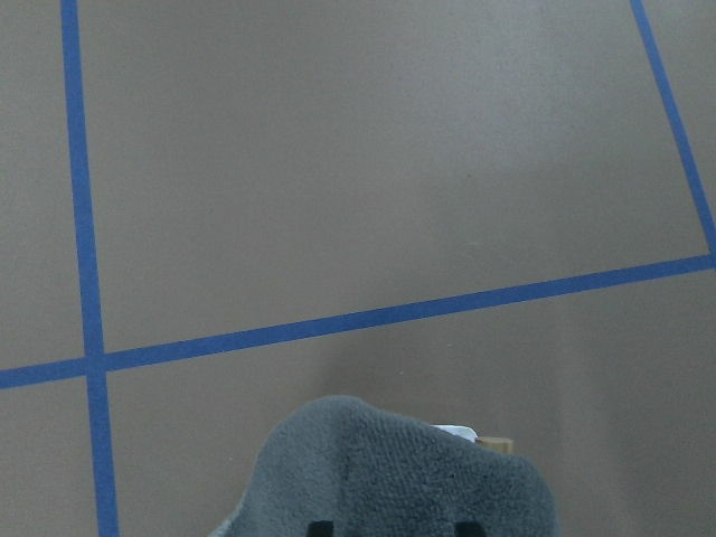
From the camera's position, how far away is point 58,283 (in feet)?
0.962

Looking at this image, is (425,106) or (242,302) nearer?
(242,302)

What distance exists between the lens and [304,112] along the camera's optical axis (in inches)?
13.24

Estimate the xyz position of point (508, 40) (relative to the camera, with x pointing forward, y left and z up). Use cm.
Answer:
(36.9, -10.6, 16.4)

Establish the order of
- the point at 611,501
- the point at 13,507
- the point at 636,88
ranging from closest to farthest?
the point at 13,507
the point at 611,501
the point at 636,88

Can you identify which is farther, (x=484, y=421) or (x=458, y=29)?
(x=458, y=29)

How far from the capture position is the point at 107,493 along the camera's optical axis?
27.4 centimetres

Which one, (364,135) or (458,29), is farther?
(458,29)

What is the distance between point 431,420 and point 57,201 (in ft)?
0.829

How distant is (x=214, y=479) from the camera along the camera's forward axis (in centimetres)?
28.2

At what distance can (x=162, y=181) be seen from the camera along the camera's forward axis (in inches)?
12.35

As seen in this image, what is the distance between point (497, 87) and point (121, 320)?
0.285 m

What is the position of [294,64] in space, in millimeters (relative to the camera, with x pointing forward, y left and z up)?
(343, 42, 137)

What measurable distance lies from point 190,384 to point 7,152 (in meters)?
0.175

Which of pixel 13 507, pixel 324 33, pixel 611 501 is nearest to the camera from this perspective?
pixel 13 507

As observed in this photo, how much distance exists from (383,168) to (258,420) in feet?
0.563

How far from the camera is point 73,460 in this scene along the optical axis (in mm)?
275

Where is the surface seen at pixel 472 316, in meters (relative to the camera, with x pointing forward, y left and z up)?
(0.322, -0.071, -0.028)

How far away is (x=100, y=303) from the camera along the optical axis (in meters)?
0.294

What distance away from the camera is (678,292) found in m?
0.344

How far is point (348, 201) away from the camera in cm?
32.7

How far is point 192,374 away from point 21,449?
94mm

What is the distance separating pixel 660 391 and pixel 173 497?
0.297m
